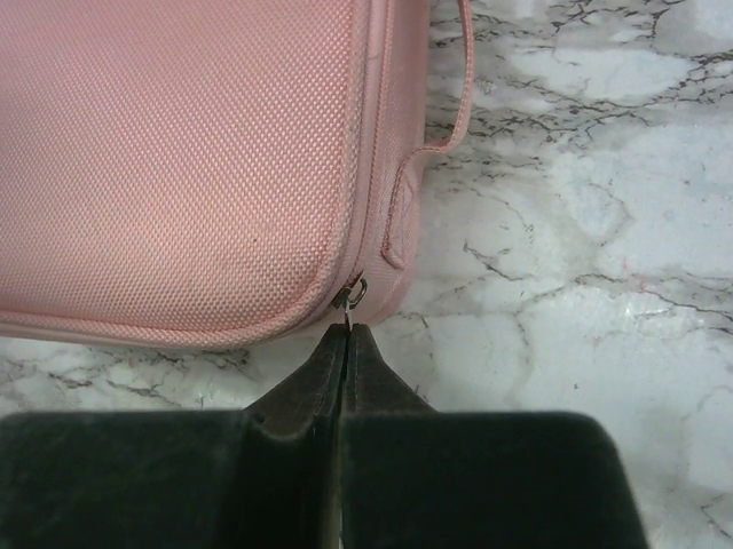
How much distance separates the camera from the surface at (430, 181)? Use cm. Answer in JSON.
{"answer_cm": 21.4}

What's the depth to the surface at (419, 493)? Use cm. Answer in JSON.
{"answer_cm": 3.0}

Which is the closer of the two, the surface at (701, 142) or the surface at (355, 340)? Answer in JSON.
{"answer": "surface at (355, 340)"}

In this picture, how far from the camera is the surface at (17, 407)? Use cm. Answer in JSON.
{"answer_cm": 25.5}

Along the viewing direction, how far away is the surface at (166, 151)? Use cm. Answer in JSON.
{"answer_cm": 13.7}

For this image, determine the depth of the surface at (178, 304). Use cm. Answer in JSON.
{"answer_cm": 13.0}

